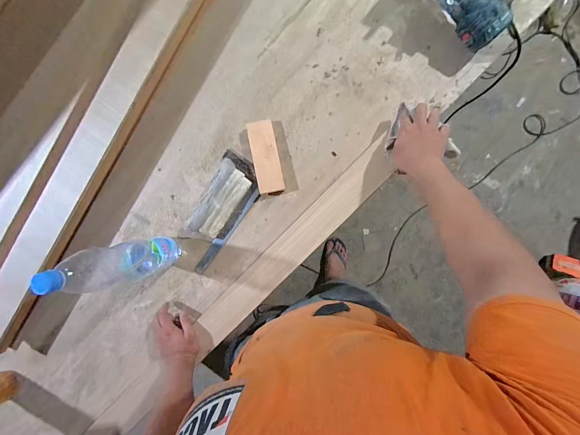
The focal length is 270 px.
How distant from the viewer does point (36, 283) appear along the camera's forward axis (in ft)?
1.254

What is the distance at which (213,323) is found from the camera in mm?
649

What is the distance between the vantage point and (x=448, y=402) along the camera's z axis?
0.691ft

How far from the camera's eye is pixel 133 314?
732 millimetres

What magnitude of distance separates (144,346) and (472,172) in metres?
1.601

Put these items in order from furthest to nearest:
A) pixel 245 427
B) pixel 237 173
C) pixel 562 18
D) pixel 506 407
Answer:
pixel 562 18
pixel 237 173
pixel 245 427
pixel 506 407

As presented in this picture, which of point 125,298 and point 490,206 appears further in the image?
point 490,206

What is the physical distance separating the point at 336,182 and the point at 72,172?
64.7 centimetres

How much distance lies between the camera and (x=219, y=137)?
2.247 feet

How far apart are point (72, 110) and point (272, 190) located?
0.531m

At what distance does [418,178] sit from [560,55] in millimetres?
1533

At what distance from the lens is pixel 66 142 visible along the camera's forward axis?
659 millimetres

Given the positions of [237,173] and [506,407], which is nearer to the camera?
[506,407]

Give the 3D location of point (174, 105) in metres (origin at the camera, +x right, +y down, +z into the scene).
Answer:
(-0.304, -0.294, 0.703)

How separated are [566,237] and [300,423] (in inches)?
69.71

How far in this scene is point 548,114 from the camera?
1.327 meters

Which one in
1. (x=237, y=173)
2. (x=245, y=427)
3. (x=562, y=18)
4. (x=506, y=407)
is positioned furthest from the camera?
(x=562, y=18)

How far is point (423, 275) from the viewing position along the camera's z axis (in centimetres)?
138.1

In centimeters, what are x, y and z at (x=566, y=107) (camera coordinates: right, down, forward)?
(136.8, -54.4, 132.4)

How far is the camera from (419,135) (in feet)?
1.710

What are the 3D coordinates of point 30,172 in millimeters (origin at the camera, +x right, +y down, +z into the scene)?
(-646, -112, 667)

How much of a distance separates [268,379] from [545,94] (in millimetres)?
1822

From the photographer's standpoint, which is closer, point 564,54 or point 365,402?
point 365,402
